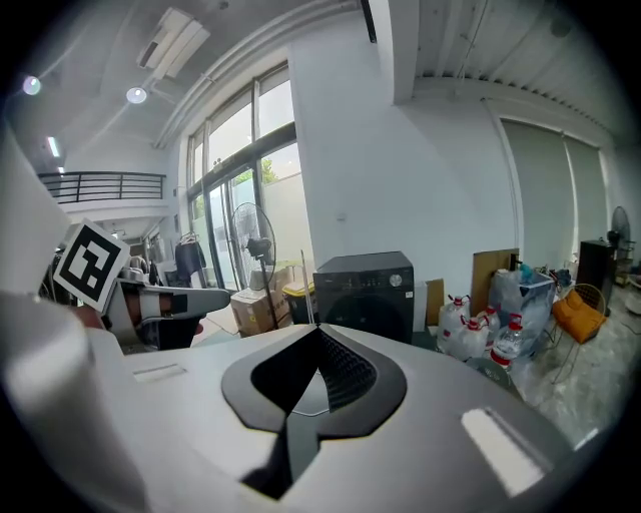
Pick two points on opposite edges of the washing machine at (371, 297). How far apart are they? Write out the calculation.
Actual size ≈ 56.8 cm
Edge pixels: (316, 297), (414, 297)
Size in pixels = 414 − 316 = 98 px
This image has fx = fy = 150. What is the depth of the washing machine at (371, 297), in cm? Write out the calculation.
Depth = focal length × actual size / size in pixels = 150 × 56.8 / 98 = 86.9 cm
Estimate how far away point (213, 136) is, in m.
2.473
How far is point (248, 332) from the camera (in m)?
1.558
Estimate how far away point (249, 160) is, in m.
2.136
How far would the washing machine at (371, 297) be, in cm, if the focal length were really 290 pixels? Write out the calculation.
Depth = focal length × actual size / size in pixels = 290 × 56.8 / 98 = 168.1 cm
